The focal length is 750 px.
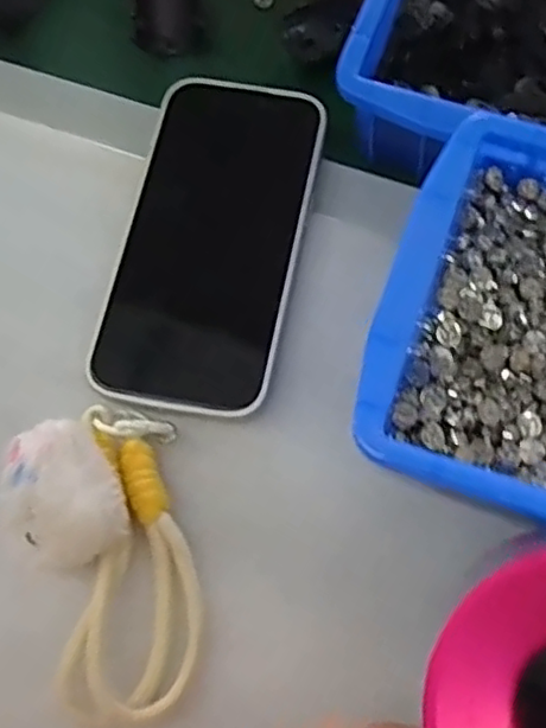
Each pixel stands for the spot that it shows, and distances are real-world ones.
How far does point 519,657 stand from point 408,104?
0.664 ft

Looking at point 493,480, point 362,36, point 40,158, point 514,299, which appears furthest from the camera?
point 40,158

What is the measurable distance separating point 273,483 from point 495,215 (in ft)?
0.446

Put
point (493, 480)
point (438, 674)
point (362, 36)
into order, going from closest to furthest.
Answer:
point (438, 674)
point (493, 480)
point (362, 36)

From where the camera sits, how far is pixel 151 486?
286 mm

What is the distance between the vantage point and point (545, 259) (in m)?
0.269

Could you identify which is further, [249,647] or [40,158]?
[40,158]

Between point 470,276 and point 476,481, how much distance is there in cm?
8.2

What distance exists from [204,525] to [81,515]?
49 mm

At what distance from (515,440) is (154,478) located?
0.436ft

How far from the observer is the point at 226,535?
289 millimetres

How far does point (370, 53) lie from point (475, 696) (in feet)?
0.797

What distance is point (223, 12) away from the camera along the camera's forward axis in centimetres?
36.6

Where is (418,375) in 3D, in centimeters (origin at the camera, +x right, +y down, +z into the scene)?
(5.1, 0.4, 25.8)

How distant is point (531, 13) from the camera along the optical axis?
0.328 metres

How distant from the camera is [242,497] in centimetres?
29.6

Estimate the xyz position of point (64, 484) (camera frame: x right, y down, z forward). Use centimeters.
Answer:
(-6.9, 4.0, 26.0)

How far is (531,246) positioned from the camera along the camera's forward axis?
0.271 metres

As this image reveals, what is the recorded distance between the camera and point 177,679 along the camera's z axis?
0.272 meters

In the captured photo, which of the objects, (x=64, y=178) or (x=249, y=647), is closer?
(x=249, y=647)

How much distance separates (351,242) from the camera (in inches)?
12.88

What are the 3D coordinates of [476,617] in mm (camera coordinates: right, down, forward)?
(50, 62, 181)

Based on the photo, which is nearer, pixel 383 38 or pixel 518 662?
pixel 518 662
